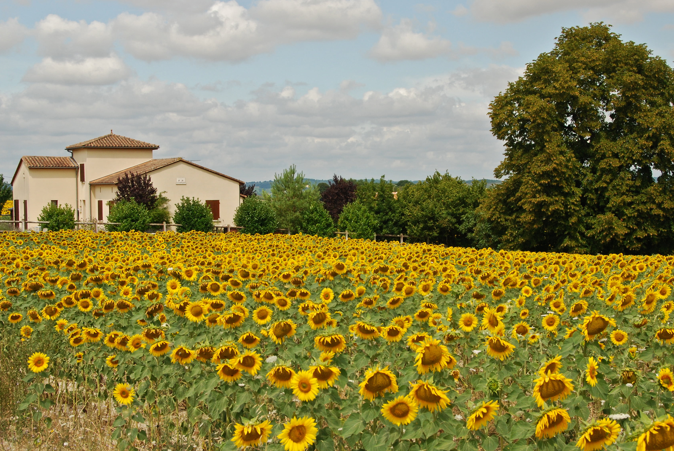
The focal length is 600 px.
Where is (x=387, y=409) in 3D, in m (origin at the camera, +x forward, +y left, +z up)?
(3.18, -0.27, -0.99)

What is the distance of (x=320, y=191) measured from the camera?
53.6 m

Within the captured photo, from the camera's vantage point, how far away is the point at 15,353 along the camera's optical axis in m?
6.20

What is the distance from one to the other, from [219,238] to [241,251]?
23.4 ft

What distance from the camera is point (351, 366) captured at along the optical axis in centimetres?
394

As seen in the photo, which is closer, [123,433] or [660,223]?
[123,433]

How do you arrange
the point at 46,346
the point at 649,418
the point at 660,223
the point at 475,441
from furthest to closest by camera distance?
the point at 660,223 → the point at 46,346 → the point at 475,441 → the point at 649,418

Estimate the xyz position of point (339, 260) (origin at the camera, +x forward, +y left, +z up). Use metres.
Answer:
(9.37, -0.05, -0.56)

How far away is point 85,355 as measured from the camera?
5.28 metres

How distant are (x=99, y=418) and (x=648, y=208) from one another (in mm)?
30173

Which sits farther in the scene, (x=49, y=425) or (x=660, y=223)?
(x=660, y=223)

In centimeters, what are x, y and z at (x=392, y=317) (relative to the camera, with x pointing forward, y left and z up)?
(539, -50, -84)

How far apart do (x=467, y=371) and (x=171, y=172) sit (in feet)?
144

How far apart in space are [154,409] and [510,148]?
31.2 m

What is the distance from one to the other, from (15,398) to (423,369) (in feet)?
13.8

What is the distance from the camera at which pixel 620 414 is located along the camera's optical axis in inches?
140

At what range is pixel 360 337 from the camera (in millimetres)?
4546

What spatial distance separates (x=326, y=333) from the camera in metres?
4.03

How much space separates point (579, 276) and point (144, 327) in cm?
548

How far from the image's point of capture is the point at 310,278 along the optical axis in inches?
305

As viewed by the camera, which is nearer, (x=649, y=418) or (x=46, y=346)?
(x=649, y=418)

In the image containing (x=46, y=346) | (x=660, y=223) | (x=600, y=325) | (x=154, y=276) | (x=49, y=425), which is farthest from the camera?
(x=660, y=223)

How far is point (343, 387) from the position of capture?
3.89 m
